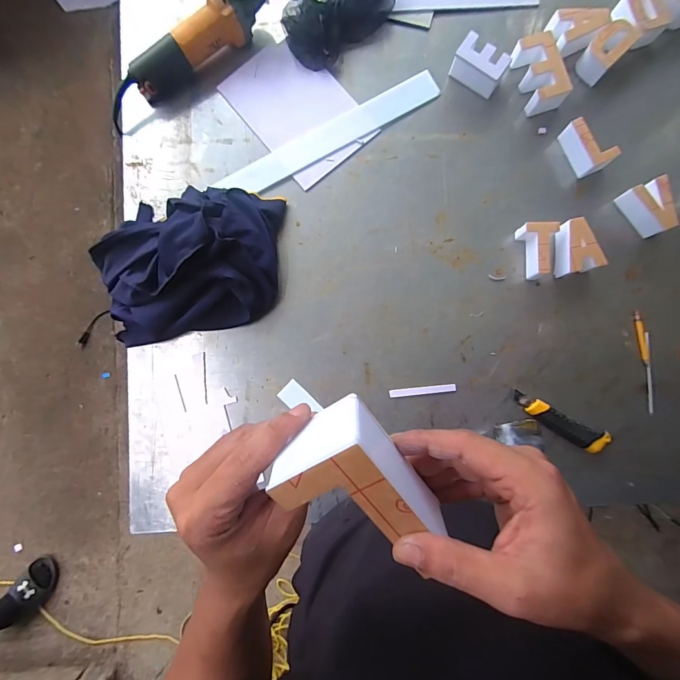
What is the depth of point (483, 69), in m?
0.593
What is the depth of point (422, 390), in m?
0.594
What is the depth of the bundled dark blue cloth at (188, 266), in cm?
58.3
